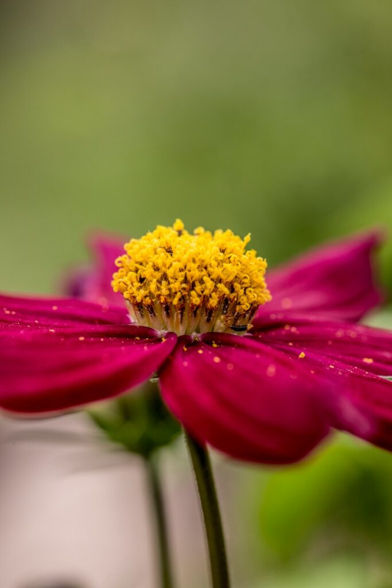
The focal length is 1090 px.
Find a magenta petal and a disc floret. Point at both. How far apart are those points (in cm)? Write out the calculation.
Magenta petal: at (244, 399), depth ≈ 9.4 cm
Disc floret: at (191, 280), depth ≈ 11.3 cm
Gap across the image ≈ 1.1 cm
Depth gap = 11.3 − 9.4 = 1.9 cm
Total distance = √(gap across the image² + depth gap²) = √(1.1² + 1.9²) = 2.2 cm
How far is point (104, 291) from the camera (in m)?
0.141
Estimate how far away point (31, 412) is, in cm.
9.2
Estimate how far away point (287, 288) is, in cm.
13.5
